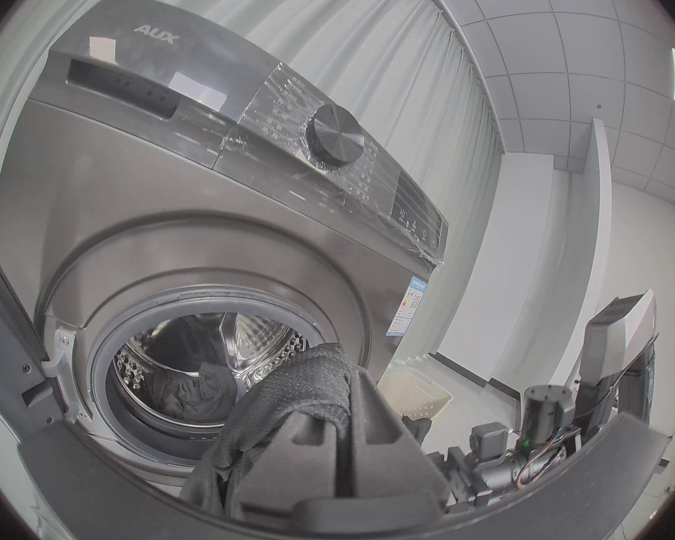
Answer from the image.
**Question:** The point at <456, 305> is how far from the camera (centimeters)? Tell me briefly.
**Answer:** From the lens, the point at <456, 305> is about 220 centimeters away.

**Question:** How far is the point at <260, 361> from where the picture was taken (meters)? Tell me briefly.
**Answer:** In this image, the depth of the point at <260, 361> is roughly 0.56 meters.

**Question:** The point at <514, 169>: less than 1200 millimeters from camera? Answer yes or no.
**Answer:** no

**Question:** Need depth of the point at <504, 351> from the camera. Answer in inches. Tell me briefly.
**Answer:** The z-distance from the camera to the point at <504, 351> is 69 inches.

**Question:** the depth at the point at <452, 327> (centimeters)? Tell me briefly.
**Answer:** The camera is separated from the point at <452, 327> by 221 centimeters.

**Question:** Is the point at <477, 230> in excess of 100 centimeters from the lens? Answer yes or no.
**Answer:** yes

